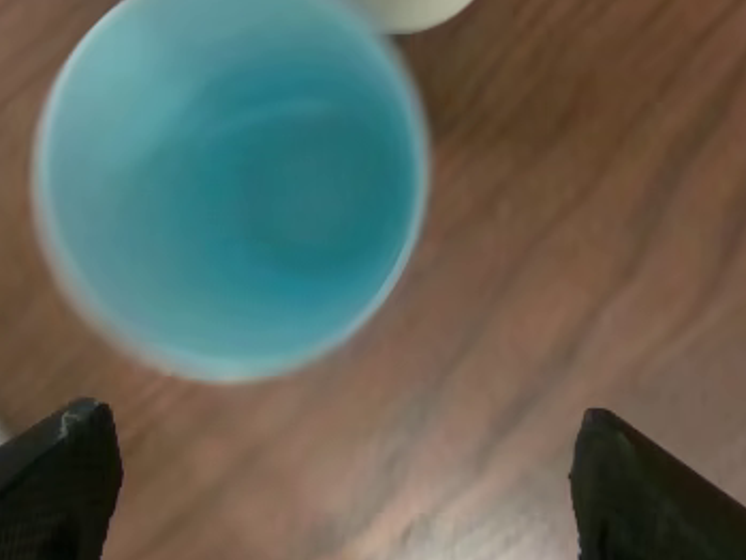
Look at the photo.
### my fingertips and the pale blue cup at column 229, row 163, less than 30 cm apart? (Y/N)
Y

